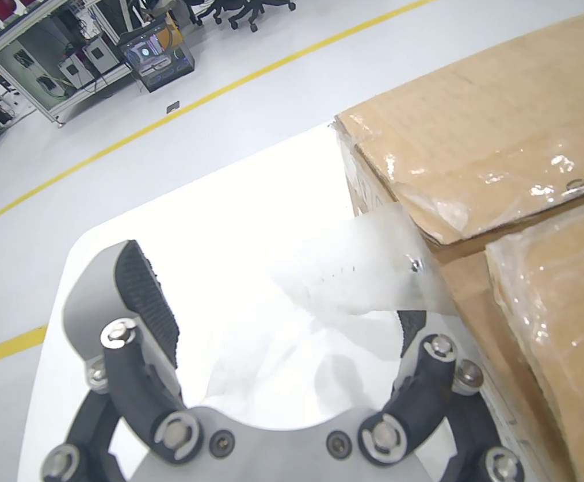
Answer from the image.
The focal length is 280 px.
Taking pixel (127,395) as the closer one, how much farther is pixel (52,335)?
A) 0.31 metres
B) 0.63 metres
A
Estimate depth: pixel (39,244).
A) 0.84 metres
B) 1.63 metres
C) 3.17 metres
B
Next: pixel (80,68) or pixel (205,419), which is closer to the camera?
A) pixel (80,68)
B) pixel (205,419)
B
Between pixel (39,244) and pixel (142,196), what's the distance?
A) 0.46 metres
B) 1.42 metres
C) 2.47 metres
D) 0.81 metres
D
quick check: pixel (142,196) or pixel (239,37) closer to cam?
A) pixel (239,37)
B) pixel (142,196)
B
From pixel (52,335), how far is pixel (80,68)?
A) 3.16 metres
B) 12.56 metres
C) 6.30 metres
A
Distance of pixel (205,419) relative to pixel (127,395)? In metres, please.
0.02 metres
